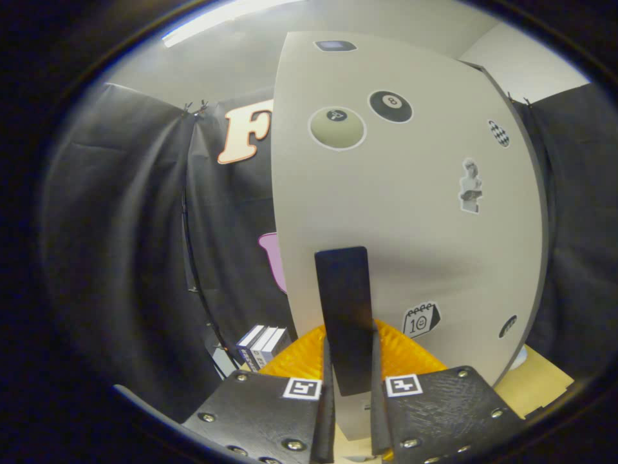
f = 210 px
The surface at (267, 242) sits 29.2 in from the camera.
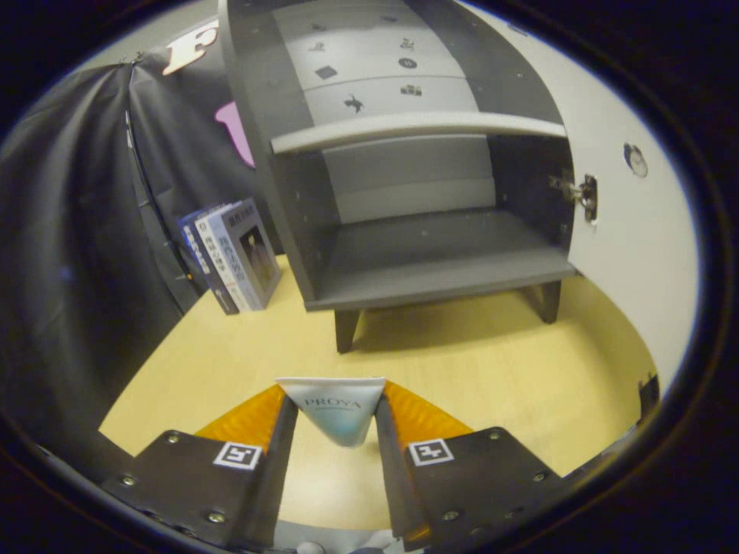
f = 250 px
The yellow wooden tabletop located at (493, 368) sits 10.5 in from the camera.
